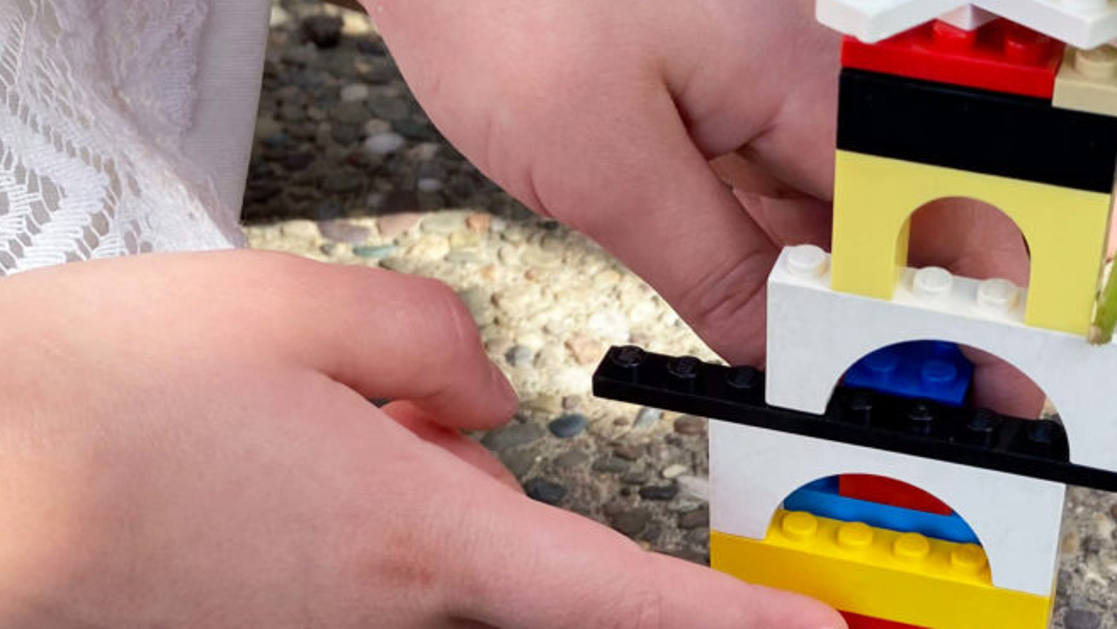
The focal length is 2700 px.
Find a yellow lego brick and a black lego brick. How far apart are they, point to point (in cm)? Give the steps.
Yellow lego brick: at (884, 577), depth ≈ 35.6 cm
Black lego brick: at (890, 425), depth ≈ 33.9 cm
Offset in the image plane ≈ 1.9 cm
Depth offset = 35.6 - 33.9 = 1.7 cm
Total distance = √(offset in the image plane² + depth offset²) = √(1.9² + 1.7²) = 2.5 cm
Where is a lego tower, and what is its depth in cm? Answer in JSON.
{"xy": [898, 549], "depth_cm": 35.7}
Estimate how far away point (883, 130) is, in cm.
31.8
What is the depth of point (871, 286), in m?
0.33
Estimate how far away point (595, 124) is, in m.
0.36
